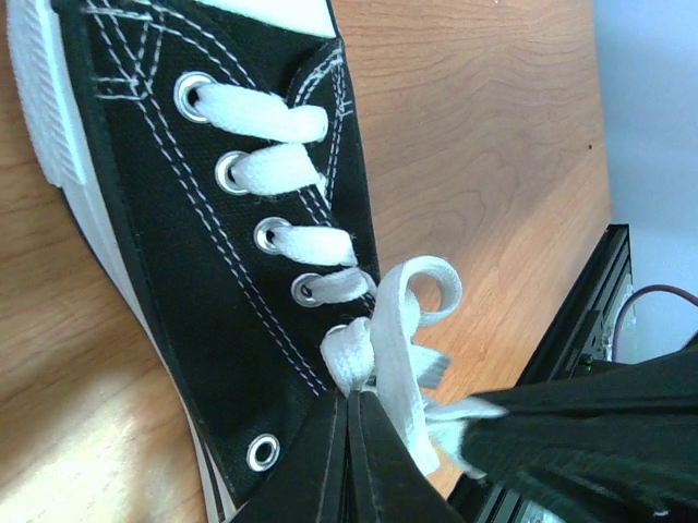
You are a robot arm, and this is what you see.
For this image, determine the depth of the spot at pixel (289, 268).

It's 0.104 m away.

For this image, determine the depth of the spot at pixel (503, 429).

It's 0.108 m away.

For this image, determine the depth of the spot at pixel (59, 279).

It's 0.100 m away.

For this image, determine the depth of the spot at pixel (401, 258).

It's 0.202 m away.

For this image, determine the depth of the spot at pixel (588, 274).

It's 0.469 m away.

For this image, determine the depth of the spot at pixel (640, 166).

It's 0.556 m away.

